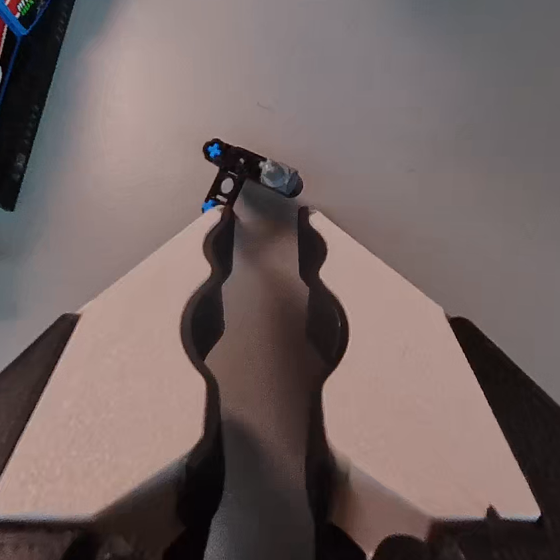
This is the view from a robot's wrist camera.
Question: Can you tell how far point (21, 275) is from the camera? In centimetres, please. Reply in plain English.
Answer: Point (21, 275) sits about 17.1 cm away.

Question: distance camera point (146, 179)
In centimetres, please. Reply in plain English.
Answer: Around 17.6 cm.

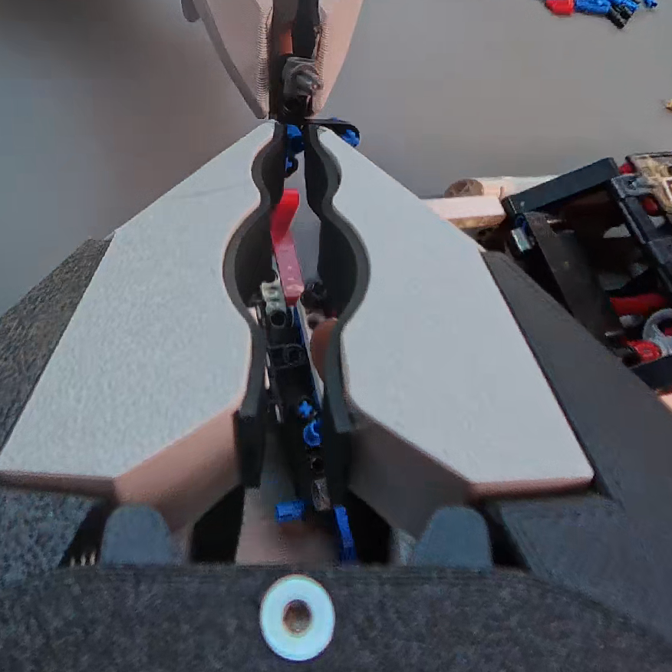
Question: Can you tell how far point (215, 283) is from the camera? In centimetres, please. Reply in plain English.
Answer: Point (215, 283) sits about 8.8 cm away.

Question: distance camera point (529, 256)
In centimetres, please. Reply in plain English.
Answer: Around 20.4 cm.

